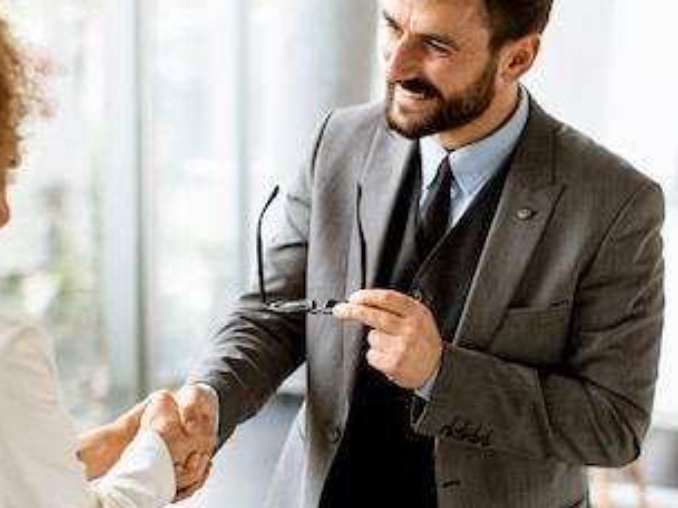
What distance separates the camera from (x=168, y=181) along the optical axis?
5682mm

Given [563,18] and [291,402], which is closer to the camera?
[291,402]

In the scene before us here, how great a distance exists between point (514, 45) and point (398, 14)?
0.17m

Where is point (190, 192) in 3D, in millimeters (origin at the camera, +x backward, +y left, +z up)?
(-5934, 625, 260)

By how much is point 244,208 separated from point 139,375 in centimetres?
133

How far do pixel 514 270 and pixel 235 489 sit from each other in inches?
126

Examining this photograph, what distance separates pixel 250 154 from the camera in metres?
6.39

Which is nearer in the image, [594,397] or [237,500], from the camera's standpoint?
[594,397]

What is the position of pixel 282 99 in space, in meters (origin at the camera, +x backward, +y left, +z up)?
(-5.20, 0.21, 0.58)

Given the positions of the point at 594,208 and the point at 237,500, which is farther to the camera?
the point at 237,500

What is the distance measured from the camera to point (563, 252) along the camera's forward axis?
1987 millimetres

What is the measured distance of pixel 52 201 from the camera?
15.4 feet

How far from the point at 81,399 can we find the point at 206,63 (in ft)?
5.37

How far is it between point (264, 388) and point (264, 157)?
386 centimetres

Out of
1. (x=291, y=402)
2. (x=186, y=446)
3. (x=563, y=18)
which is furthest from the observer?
(x=563, y=18)

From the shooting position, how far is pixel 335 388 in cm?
205

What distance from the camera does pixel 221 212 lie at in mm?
6297

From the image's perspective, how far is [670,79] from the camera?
7.71 meters

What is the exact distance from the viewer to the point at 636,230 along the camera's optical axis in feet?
6.52

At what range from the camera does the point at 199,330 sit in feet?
20.4

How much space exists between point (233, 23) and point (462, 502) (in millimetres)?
4381

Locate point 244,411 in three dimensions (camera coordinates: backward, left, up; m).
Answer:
(-2.11, 0.14, -0.24)

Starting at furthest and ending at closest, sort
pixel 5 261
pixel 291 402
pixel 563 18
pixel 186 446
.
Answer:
pixel 563 18 > pixel 291 402 > pixel 5 261 > pixel 186 446
